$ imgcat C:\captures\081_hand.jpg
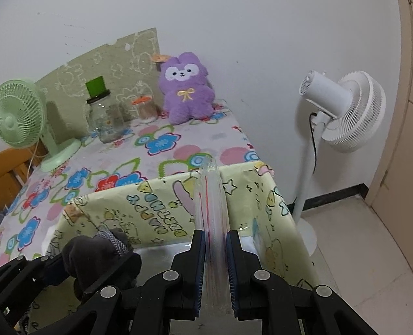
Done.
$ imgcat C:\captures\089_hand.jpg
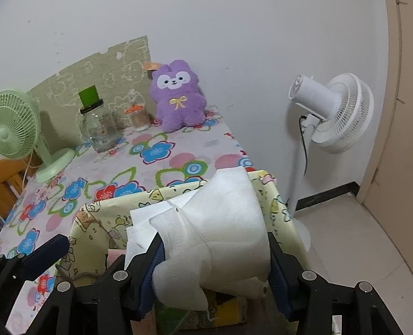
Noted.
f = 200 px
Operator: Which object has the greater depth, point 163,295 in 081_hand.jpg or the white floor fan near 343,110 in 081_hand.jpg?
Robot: The white floor fan near 343,110 in 081_hand.jpg.
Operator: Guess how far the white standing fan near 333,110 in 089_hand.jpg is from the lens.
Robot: 50.7 cm.
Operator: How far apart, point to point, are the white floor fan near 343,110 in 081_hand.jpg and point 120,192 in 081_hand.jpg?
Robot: 60.4 cm.
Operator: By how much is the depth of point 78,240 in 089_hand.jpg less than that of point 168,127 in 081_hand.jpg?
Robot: 35.2 cm.
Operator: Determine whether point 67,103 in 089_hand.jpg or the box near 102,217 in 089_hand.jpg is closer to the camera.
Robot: The box near 102,217 in 089_hand.jpg.
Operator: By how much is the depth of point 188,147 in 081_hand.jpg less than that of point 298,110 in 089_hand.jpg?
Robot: 31.3 cm.
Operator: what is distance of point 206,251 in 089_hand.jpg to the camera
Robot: 8.6 cm.
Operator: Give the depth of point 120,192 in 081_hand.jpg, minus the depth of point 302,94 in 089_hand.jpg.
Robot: -34.0 cm.
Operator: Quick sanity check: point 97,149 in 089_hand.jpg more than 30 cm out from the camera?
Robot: Yes.
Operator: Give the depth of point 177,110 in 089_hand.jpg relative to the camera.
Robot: 49.7 cm.
